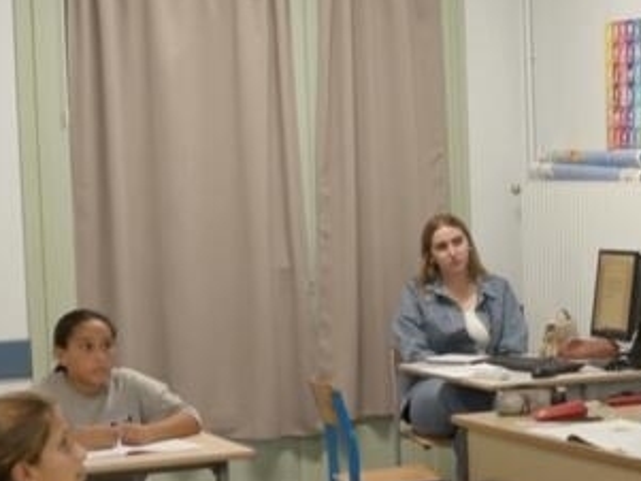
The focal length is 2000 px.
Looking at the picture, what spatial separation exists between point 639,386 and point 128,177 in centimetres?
224

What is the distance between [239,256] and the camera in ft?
26.9

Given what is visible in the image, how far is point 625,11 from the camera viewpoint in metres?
7.79

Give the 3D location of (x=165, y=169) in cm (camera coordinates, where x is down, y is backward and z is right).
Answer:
(-28, -810, -61)

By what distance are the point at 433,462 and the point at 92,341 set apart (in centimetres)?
242

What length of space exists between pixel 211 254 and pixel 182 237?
0.14 m

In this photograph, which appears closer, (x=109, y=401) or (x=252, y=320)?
(x=109, y=401)

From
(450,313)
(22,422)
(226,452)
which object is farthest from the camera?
(450,313)

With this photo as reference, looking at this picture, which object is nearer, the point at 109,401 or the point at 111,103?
the point at 109,401

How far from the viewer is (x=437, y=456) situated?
8141 mm

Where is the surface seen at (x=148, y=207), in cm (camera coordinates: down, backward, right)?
(-13, -811, -68)

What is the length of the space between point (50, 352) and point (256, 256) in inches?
35.3

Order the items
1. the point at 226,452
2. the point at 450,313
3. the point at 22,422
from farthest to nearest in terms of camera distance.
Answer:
the point at 450,313, the point at 226,452, the point at 22,422

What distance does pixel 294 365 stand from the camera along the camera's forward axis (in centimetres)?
825

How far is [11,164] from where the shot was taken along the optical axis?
7.95m

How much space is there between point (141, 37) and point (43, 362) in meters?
1.33

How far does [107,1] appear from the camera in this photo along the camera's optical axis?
8007 mm

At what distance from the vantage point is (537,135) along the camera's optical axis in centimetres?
860

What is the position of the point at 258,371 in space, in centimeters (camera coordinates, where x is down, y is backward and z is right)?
(53, -819, -25)

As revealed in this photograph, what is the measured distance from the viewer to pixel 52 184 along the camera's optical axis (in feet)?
26.3

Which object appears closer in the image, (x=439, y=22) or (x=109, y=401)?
(x=109, y=401)

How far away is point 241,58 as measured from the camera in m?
8.19

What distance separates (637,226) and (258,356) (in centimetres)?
167
